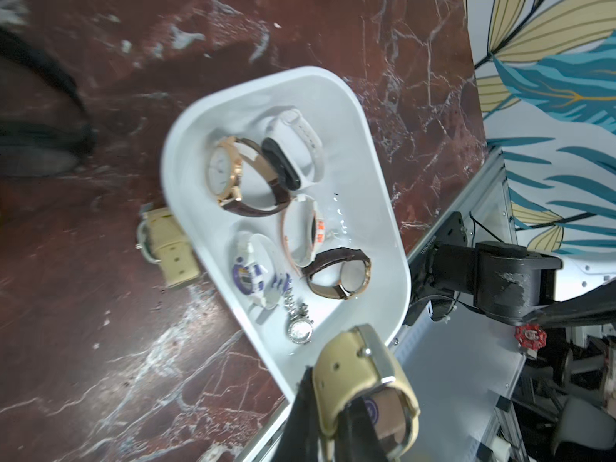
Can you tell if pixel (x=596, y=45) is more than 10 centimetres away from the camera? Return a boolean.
True
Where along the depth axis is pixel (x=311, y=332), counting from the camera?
Approximately 27.2 centimetres.
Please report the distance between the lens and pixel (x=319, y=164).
That's 26.1 centimetres.
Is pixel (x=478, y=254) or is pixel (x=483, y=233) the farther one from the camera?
Pixel (x=483, y=233).
